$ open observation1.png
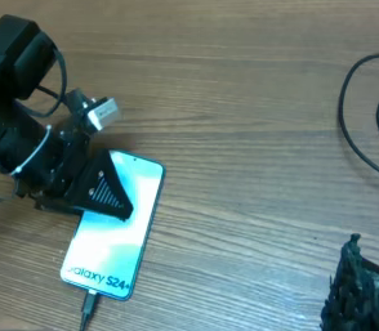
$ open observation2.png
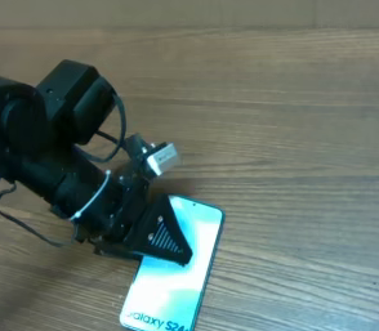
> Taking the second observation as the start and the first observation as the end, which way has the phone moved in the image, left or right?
Left.
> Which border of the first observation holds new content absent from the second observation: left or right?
Right.
